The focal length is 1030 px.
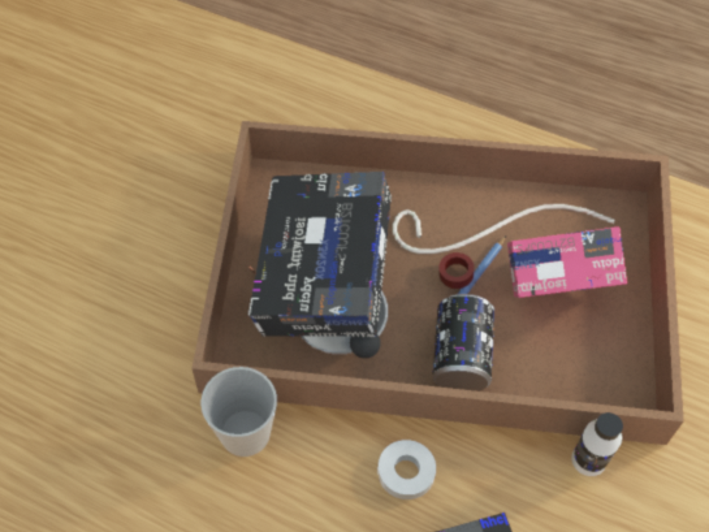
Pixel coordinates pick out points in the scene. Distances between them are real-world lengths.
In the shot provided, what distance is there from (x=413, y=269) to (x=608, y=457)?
0.37 metres

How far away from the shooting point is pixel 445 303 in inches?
53.29

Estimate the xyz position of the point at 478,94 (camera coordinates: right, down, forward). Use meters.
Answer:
(0.302, -0.421, 2.575)

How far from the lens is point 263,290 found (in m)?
1.31

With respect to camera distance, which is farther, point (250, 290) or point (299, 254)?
point (250, 290)

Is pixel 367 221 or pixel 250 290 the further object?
pixel 250 290

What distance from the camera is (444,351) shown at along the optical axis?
1.31 metres

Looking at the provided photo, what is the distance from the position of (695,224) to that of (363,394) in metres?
0.56

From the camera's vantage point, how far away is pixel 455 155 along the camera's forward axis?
149.7cm

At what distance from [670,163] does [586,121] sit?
219mm

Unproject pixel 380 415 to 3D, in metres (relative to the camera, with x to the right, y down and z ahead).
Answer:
(0.033, 0.193, 1.338)

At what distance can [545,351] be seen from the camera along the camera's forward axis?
1388mm

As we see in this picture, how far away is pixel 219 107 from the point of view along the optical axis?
1603mm

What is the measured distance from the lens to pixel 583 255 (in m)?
1.34

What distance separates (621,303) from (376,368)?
34.7cm

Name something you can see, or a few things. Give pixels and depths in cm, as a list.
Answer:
- bottle [597,444]: 123.0 cm
- can [463,342]: 130.9 cm
- pen [484,266]: 144.4 cm

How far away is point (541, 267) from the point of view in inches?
52.92
